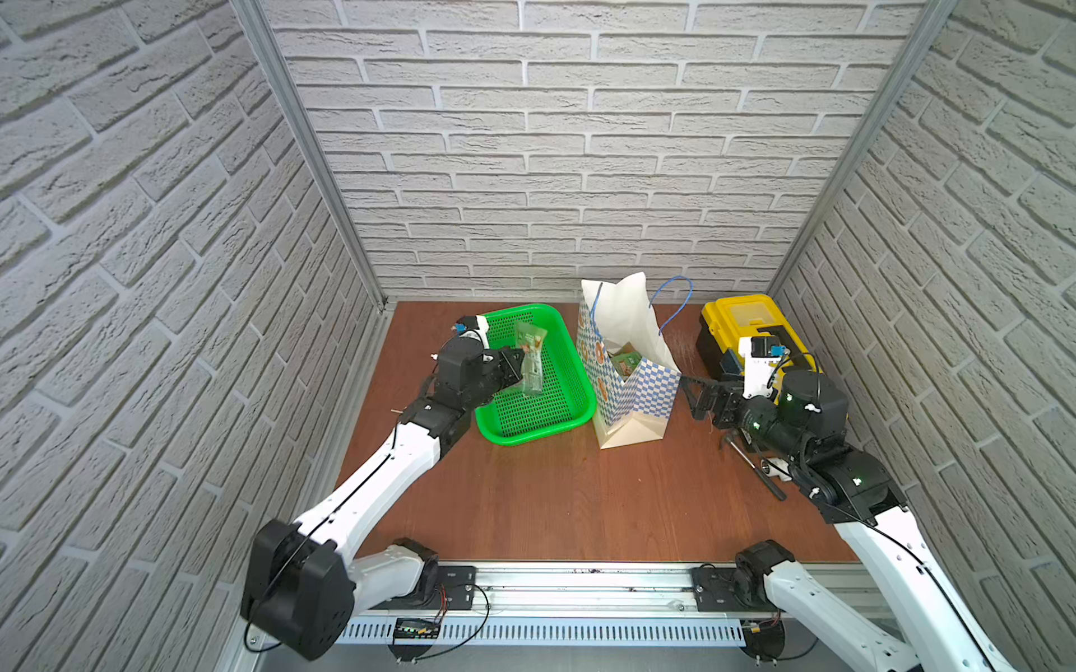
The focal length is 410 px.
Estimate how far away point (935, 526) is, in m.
0.718
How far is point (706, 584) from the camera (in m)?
0.751
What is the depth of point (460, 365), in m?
0.578
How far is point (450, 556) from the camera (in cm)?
80.0
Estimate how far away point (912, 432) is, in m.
0.758
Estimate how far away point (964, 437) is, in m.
0.661
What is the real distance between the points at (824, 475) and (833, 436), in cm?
5.1
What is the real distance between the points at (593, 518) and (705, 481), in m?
0.261
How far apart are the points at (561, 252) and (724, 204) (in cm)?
43.6
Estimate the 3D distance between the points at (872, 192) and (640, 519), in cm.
84.8
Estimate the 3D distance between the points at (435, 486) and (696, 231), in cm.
90.0
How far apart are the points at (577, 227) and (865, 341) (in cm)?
70.7
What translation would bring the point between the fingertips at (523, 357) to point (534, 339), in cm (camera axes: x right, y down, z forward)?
1.9, -3.7, 7.8
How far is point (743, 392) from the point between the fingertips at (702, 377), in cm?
10.7
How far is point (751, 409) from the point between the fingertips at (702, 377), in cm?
12.1
